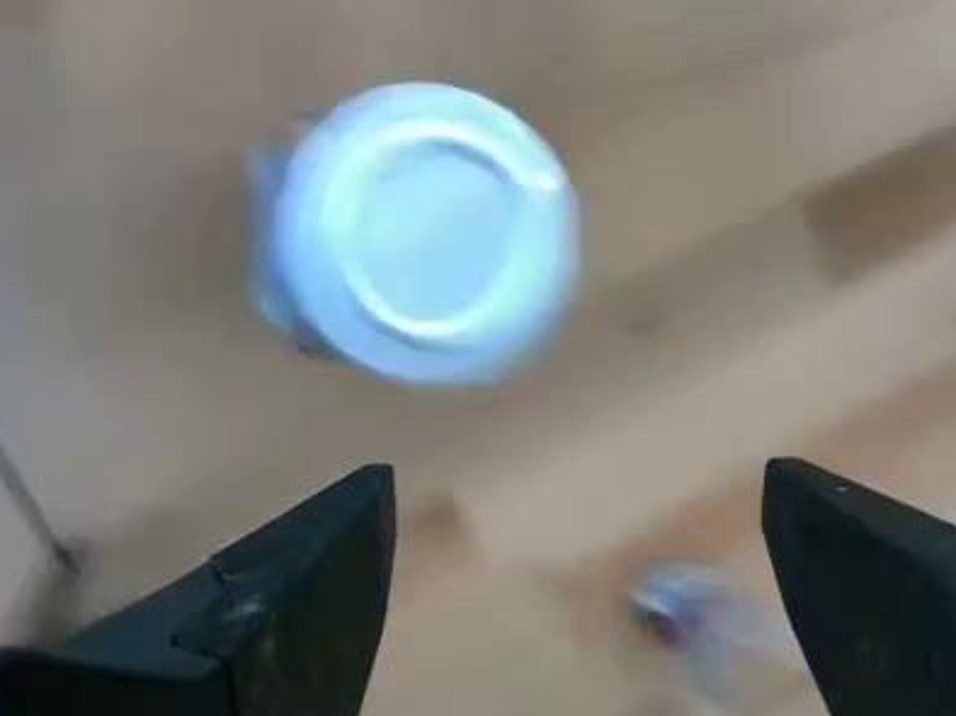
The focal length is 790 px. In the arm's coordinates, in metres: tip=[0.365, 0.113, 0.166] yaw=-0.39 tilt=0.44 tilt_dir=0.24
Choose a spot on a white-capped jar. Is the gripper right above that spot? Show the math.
White-capped jar: pixel (420, 229)
Where the gripper would land: (352, 368)
Gap right in the picture ≈ -0.017 m (measured in the arm's xy plane; from this camera angle, the point appears right of the landing spot)
Gap up in the picture ≈ 0.038 m
Picture right, in the arm's axes = (cos(yaw), sin(yaw)) = (cos(-0.39), sin(-0.39)) = (0.925, -0.380)
Picture up, in the arm's axes = (-sin(yaw), cos(yaw)) = (0.380, 0.925)
Move = gap right · picture right + gap up · picture up = -0.017 · (0.925, -0.380) + 0.038 · (0.380, 0.925) = (-0.001, 0.042) m
New position = tip + move = (0.365, 0.113) + (-0.001, 0.042) = (0.364, 0.155) m
Length of the move = √((-0.001)² + 0.042²) = 0.042 m
Lined up (within 0.02 m)? 0.042 ≥ 0.02, so no
